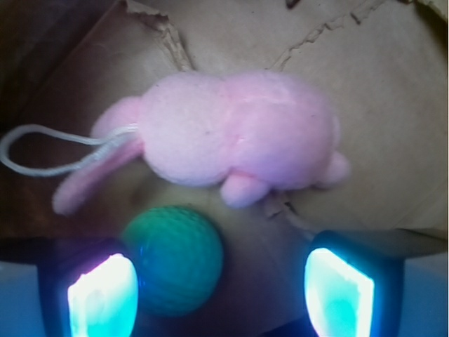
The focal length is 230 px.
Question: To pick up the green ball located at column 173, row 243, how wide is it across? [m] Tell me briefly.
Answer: The true width of the green ball located at column 173, row 243 is 0.031 m.

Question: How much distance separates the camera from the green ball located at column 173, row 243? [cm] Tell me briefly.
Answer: Measured from the camera, the green ball located at column 173, row 243 is 7.5 cm away.

